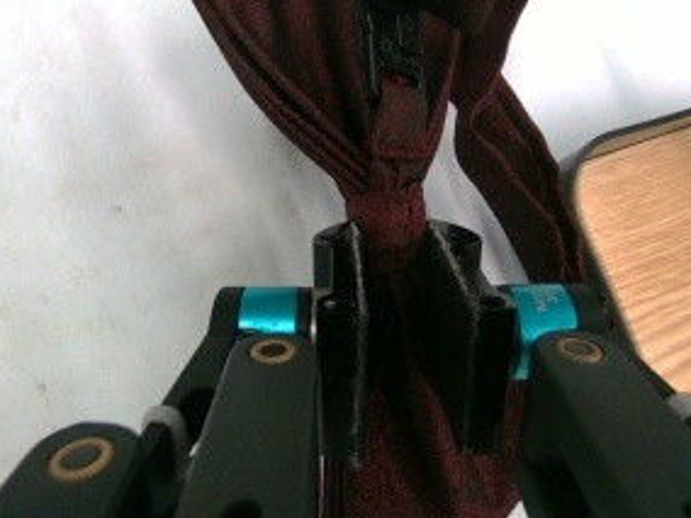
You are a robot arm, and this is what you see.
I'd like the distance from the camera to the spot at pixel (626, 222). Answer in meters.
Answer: 0.150 m.
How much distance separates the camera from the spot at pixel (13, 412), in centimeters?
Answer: 11.7 cm.
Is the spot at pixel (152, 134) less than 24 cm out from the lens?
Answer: Yes.
